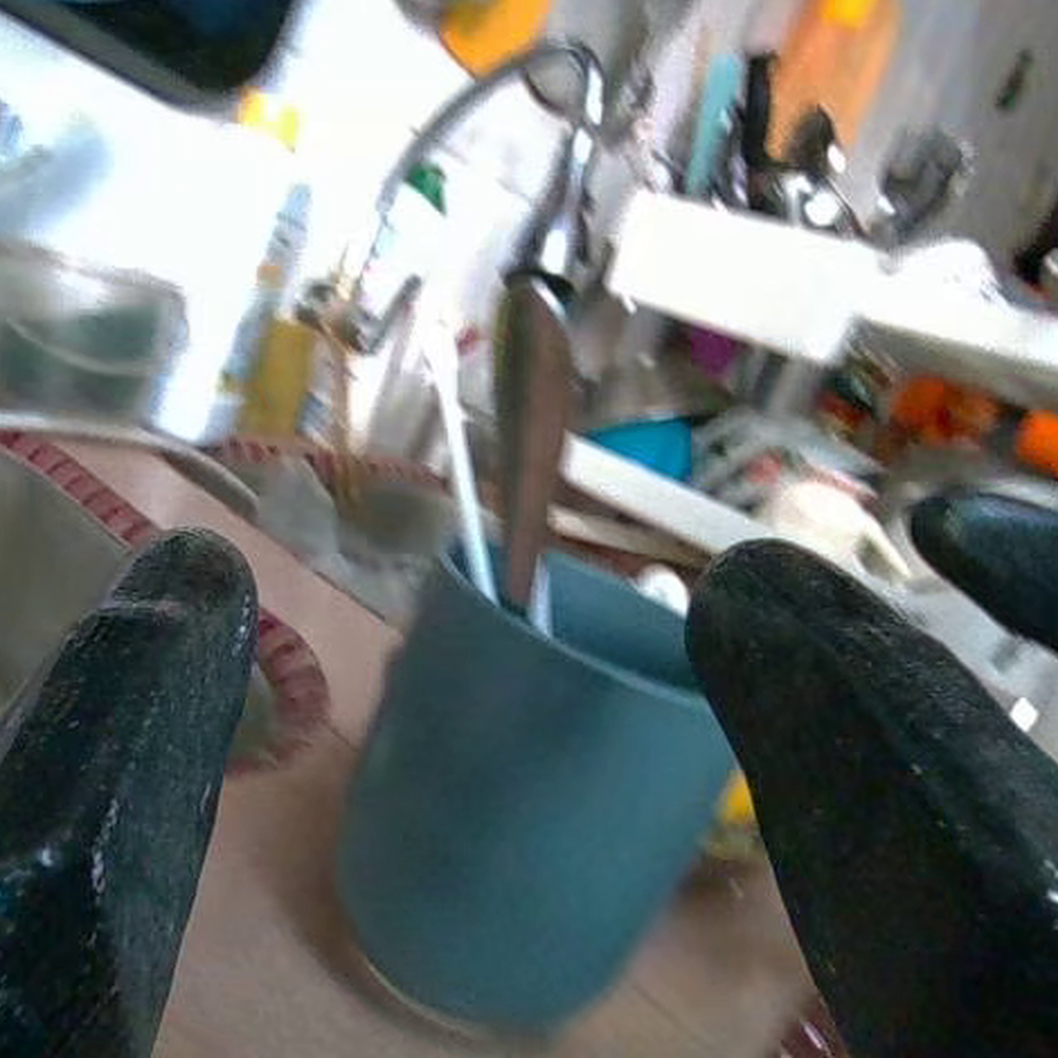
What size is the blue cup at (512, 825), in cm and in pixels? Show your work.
True size ≈ 11.8 cm
Endpoints: (429, 1009), (623, 583)
Size in the image = √((623 - 429)² + (1009 - 583)²) = 468 px
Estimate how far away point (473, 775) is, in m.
0.193
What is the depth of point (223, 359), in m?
0.598
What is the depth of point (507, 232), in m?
0.917
